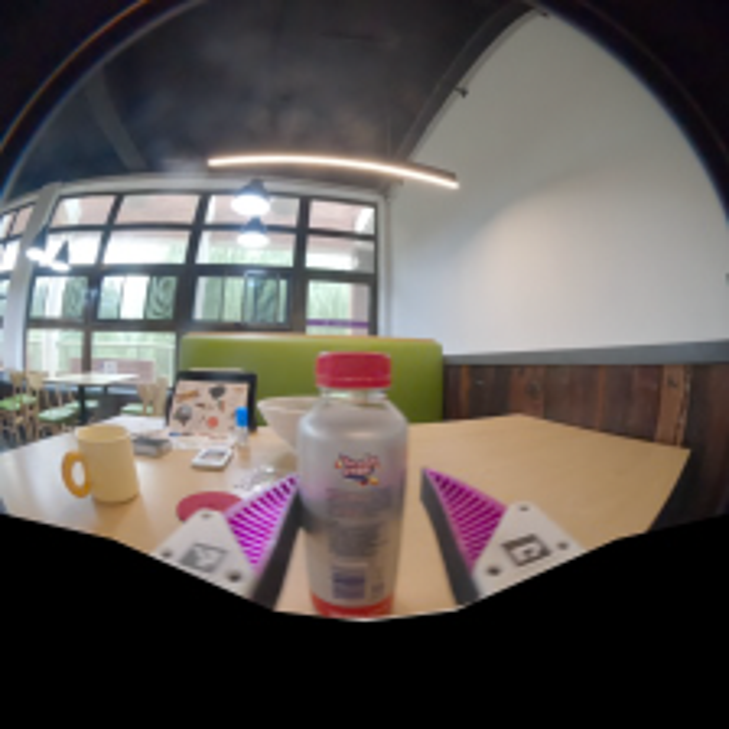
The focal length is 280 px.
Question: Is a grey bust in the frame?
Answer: No

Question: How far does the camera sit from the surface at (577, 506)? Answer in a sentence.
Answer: I'd say 0.23 m.

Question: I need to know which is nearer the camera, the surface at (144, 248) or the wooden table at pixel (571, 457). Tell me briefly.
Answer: Closer: the wooden table at pixel (571, 457)

